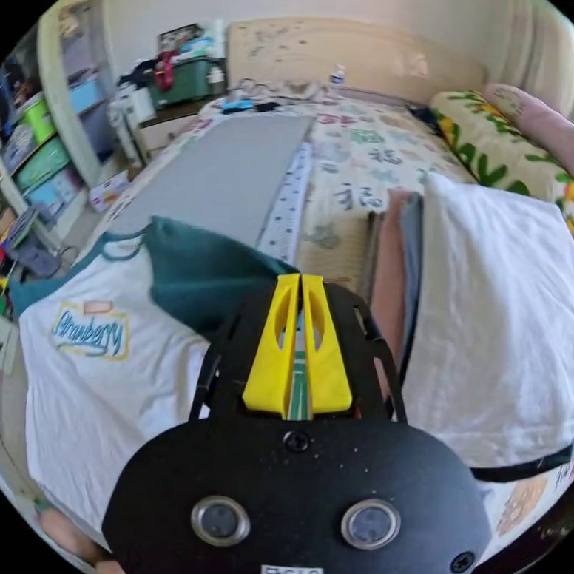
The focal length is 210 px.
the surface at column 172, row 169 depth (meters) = 0.657
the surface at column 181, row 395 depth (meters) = 0.287
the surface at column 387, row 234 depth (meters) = 0.316
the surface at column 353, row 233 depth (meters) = 0.437
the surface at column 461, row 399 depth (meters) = 0.155
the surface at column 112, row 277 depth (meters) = 0.398
